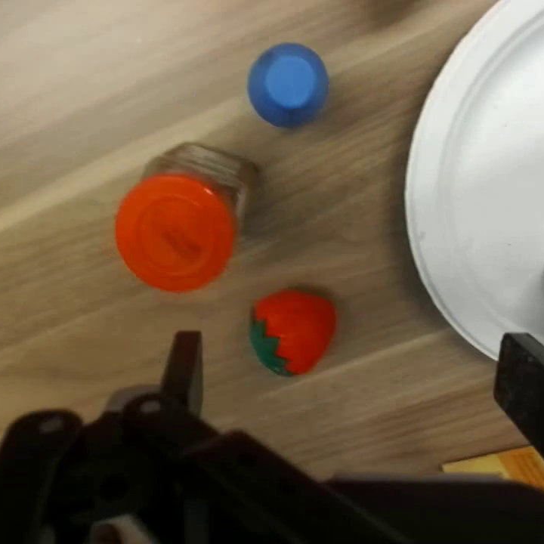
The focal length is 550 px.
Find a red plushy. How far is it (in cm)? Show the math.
Position in the image: (297, 332)
Edges: (248, 332), (335, 332)
Apparent size = 335 - 248 = 87 px
Physical size ≈ 4.5 cm
Depth = focal length · physical size / apparent size = 550 · 4.5 / 87 = 28.4 cm
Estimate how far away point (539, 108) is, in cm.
27.7
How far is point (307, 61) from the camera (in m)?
0.177
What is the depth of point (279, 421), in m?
0.346
